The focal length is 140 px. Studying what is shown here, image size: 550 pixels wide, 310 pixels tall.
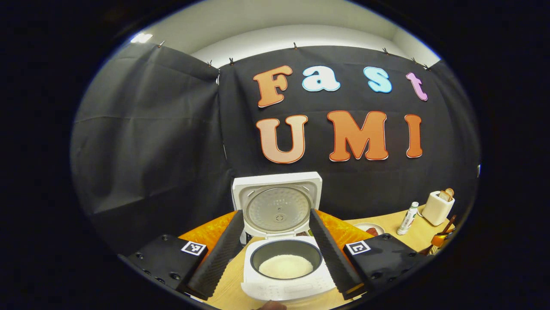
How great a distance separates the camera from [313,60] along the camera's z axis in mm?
704

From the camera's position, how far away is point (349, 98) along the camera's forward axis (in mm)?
658

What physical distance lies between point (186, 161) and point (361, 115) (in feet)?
3.355

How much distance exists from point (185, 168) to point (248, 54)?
1.161 meters

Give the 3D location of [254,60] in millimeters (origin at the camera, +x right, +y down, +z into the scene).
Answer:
(-170, -879, 845)

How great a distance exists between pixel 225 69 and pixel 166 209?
1275 mm

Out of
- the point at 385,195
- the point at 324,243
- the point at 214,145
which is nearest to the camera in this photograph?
the point at 324,243

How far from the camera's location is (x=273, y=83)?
32.11 inches

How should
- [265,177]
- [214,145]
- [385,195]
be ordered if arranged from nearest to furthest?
[265,177] → [385,195] → [214,145]

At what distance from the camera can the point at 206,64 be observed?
824 millimetres

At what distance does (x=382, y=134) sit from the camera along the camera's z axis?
604mm

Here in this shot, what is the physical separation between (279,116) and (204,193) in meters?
0.714

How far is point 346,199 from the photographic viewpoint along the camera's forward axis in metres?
0.718

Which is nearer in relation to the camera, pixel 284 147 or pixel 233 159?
pixel 284 147

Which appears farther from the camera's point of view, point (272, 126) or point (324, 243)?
point (272, 126)

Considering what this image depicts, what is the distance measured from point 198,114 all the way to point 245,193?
0.738m

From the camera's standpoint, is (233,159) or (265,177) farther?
(233,159)

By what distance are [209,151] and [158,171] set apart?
40.4 cm

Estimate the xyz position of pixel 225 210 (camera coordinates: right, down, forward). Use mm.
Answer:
(-364, 451, 886)

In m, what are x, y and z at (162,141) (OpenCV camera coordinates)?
(-0.550, -0.080, 0.495)

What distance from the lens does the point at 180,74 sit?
58.8 cm

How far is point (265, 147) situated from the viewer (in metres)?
0.881

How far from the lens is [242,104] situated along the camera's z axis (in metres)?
0.918
